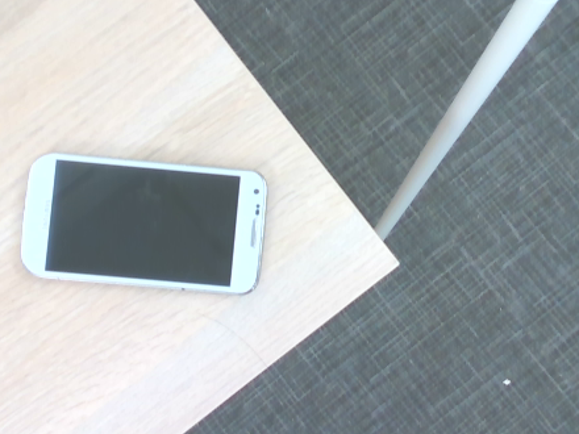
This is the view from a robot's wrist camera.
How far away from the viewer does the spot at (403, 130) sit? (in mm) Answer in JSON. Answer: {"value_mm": 1190}
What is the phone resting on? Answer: A light wooden tabletop
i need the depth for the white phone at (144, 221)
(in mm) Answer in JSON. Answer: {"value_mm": 437}
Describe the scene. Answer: A white smartphone lies face up on a light wood-grain tabletop, seen from above. Beyond the table's corner is a dark grey textured floor, with a pale pole-like leg extending across it. There is a tiny white speck on the floor at the lower right.
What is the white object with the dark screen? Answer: A smartphone
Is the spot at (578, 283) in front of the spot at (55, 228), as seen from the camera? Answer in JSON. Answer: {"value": false}
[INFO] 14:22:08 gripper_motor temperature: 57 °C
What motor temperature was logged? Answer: The logged gripper motor temperature was 57 °C.
